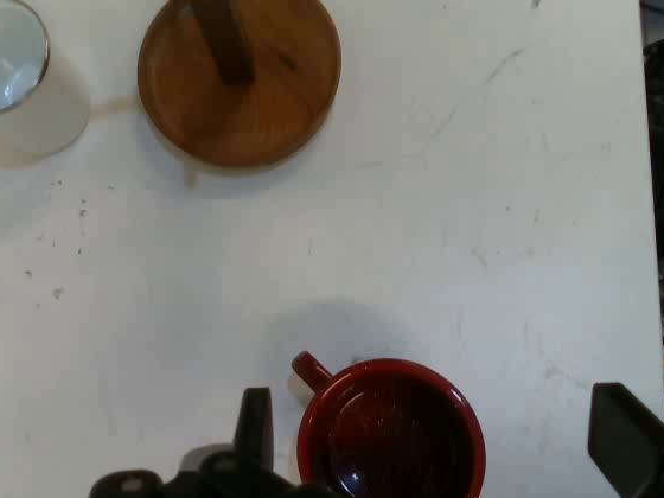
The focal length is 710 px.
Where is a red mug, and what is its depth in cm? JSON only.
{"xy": [391, 439], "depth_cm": 45.5}
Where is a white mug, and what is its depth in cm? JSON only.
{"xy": [1, 77], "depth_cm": 53.9}
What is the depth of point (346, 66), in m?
0.530
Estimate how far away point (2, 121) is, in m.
0.487
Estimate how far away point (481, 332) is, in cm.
47.5
